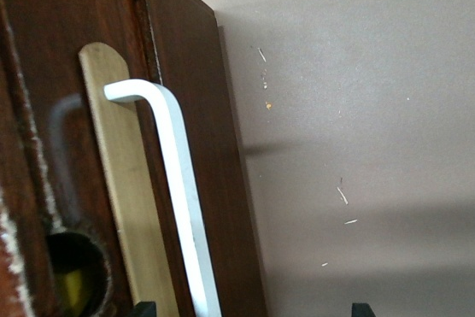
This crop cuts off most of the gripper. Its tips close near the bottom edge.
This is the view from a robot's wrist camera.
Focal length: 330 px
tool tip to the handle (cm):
12.1
